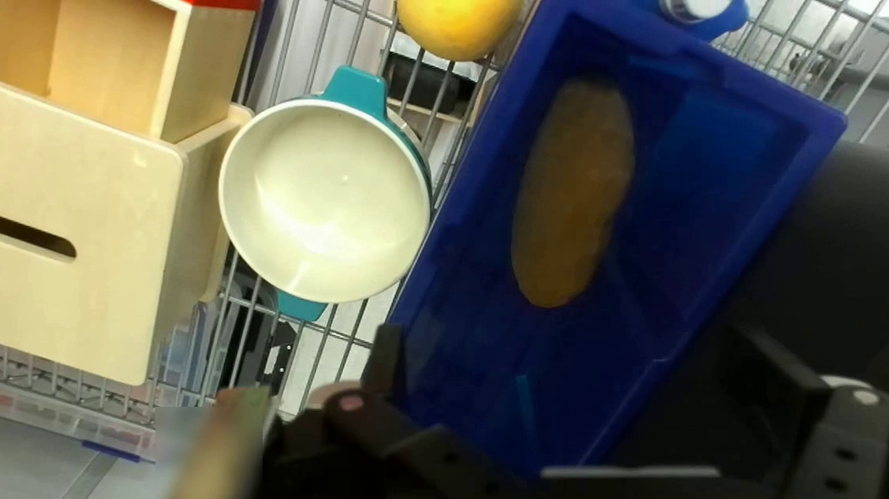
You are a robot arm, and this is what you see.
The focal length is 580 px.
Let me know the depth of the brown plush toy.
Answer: 12.9 inches
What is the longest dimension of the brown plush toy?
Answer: 5.2 inches
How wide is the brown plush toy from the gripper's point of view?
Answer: 2.3 inches
